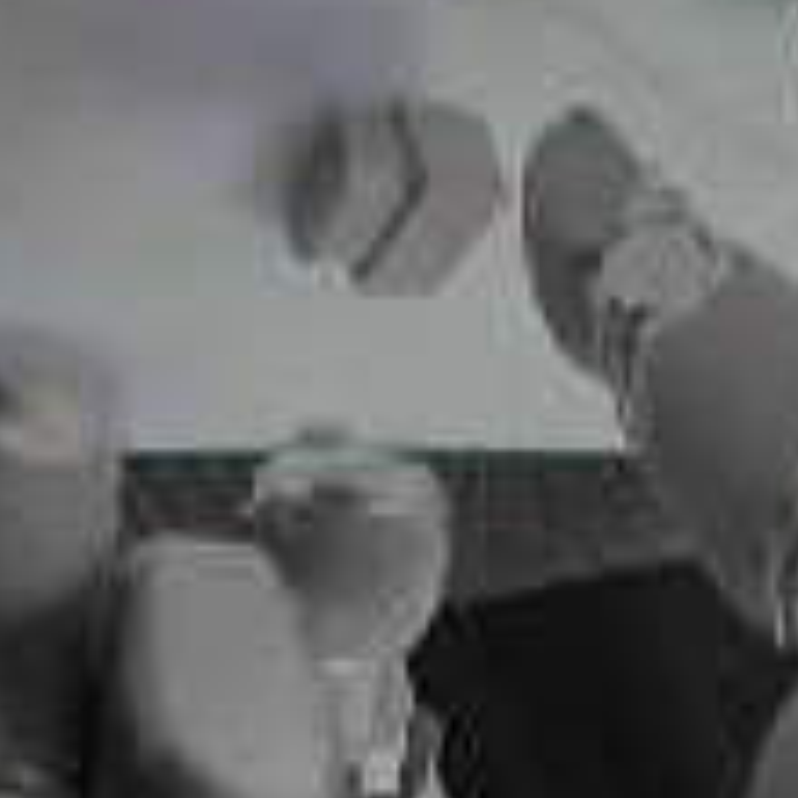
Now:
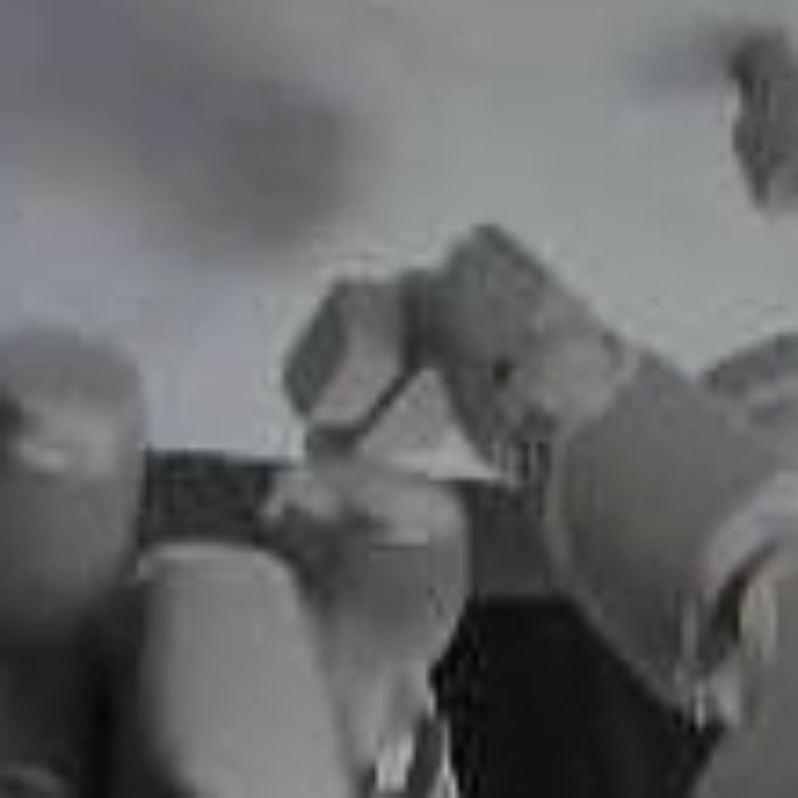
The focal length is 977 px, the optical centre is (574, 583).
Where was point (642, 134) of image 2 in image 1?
[719, 44]
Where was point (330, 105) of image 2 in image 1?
[426, 61]
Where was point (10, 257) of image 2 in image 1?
[124, 252]
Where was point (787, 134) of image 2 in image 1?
out of view
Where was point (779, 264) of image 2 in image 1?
out of view
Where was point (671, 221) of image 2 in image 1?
[739, 145]
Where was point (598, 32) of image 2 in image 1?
out of view
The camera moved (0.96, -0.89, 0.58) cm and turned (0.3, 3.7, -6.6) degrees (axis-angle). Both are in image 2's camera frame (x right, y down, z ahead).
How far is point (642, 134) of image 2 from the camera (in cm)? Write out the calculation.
Match in image 1: (719, 44)
Lens distortion: too large to triangulate
Estimated depth ≈ 11.8 cm
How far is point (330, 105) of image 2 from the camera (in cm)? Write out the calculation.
Match in image 1: (426, 61)
Lens distortion: too large to triangulate
Estimated depth ≈ 11.3 cm
